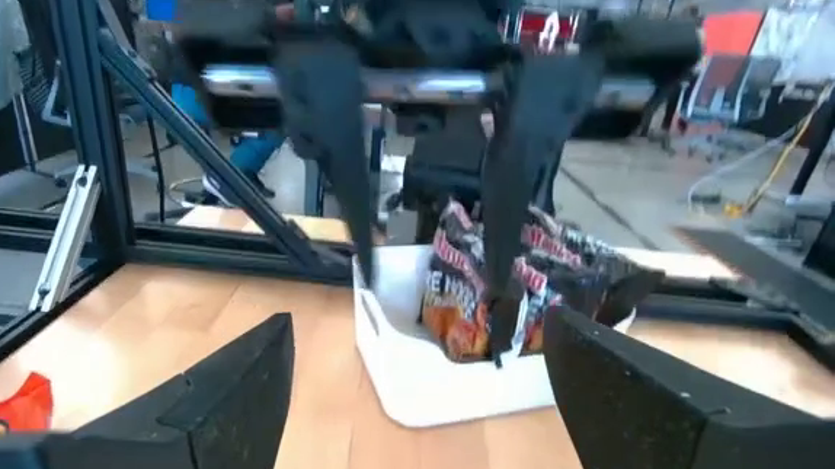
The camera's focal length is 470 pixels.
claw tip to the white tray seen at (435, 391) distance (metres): 0.220
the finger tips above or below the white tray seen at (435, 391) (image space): above
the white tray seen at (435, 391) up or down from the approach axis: down
